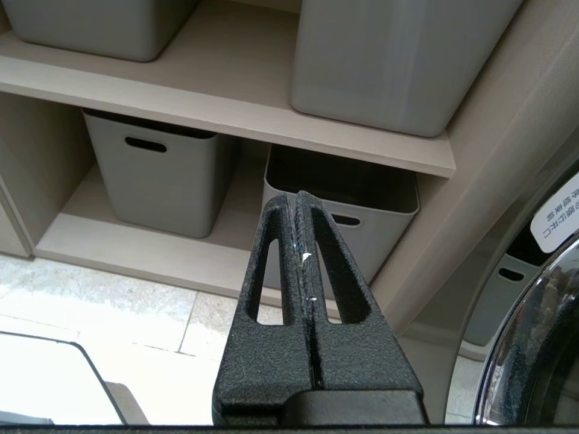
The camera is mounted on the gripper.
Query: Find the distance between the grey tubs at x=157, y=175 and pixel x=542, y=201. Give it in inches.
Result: 24.5
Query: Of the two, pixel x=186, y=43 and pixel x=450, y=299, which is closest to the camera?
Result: pixel x=450, y=299
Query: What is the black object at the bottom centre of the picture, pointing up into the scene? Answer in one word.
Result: Gripper
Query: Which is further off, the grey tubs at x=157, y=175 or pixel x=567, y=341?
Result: grey tubs at x=157, y=175
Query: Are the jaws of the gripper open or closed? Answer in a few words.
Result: They are closed.
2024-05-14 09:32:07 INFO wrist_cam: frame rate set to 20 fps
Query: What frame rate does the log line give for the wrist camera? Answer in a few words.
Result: 20 fps
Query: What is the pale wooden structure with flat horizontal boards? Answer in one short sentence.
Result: It is a shelving unit.
